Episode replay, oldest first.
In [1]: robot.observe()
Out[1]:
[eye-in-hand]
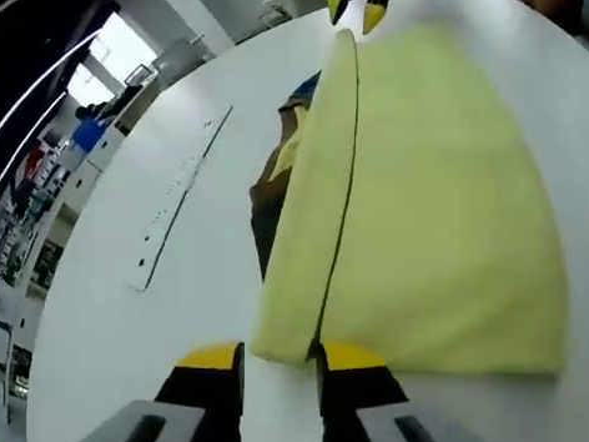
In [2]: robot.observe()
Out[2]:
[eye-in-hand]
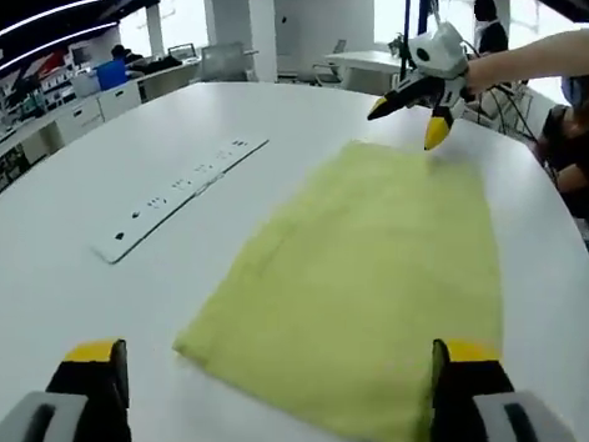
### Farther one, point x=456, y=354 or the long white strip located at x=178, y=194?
long white strip located at x=178, y=194

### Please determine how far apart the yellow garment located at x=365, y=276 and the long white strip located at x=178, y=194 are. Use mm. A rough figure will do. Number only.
226

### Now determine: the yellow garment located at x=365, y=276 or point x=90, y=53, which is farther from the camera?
point x=90, y=53

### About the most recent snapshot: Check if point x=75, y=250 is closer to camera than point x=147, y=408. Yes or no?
no

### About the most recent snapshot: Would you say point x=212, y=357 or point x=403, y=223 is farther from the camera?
point x=403, y=223

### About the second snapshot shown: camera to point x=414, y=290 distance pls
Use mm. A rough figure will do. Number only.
182

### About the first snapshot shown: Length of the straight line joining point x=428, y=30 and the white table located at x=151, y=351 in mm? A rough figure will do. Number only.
473

